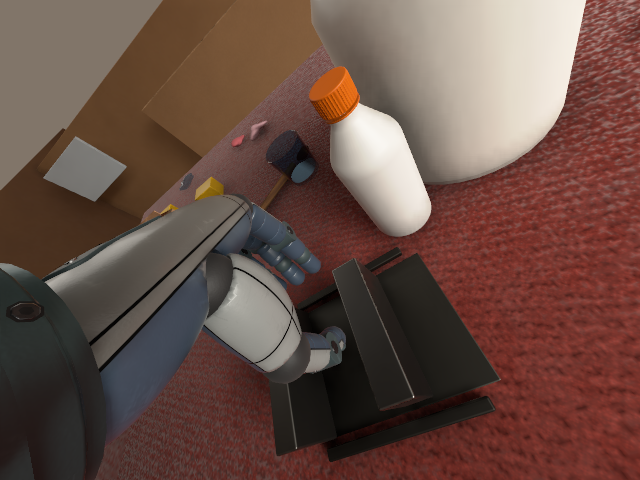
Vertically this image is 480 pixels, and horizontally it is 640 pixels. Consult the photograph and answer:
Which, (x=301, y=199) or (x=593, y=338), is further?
(x=301, y=199)

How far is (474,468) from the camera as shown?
173 mm

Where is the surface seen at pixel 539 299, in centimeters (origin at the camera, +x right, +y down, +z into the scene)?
(17.7, 4.8, 19.3)

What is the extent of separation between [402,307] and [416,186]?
0.403 feet

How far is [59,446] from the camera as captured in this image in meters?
0.035

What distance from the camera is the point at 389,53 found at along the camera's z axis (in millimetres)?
176

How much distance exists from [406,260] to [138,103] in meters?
2.017

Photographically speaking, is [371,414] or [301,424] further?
[371,414]

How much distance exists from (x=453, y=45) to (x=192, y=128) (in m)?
1.673

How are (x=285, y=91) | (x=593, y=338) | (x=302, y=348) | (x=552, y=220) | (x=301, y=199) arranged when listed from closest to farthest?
(x=302, y=348), (x=593, y=338), (x=552, y=220), (x=301, y=199), (x=285, y=91)

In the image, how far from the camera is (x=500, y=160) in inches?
9.66

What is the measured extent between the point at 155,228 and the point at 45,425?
0.051 m

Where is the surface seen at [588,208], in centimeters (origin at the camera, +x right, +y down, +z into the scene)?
(22.5, -2.6, 20.2)

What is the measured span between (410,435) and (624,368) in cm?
15.0

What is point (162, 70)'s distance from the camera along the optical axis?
146.2 cm

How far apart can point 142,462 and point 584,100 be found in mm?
717

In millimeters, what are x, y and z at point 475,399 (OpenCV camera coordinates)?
(119, 122, 183)

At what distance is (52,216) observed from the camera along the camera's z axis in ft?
5.304

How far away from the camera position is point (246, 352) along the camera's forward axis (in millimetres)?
84

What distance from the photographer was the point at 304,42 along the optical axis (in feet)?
4.280

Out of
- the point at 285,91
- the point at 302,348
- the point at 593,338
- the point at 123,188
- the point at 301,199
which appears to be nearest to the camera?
the point at 302,348

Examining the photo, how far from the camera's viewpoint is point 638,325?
0.526ft

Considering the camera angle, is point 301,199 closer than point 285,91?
Yes
